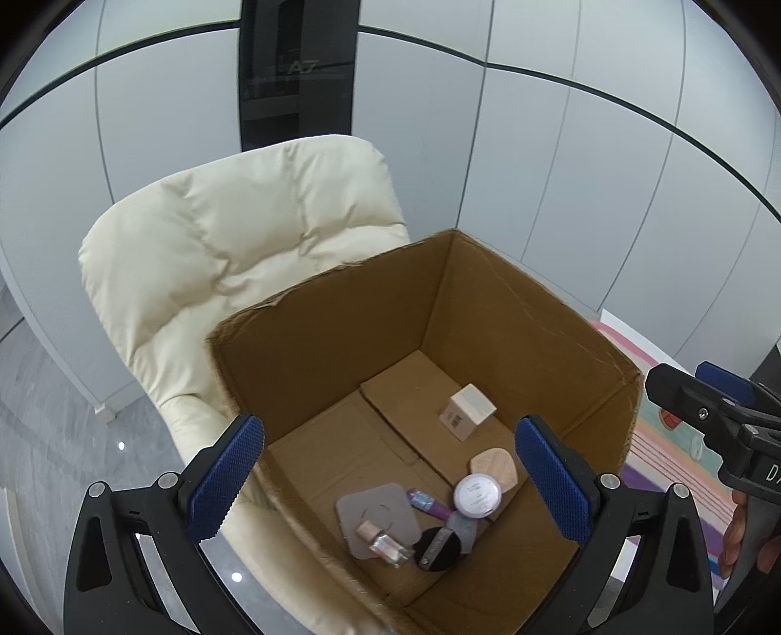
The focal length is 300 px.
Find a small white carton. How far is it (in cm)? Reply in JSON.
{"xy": [468, 409], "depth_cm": 35.8}
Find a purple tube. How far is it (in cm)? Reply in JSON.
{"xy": [428, 503], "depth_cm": 30.3}
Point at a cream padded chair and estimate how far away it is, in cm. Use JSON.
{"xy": [234, 254], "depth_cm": 37.1}
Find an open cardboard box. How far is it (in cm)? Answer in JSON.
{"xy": [488, 292], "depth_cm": 34.4}
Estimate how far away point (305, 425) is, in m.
0.374
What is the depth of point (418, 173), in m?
1.160
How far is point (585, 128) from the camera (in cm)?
81.9
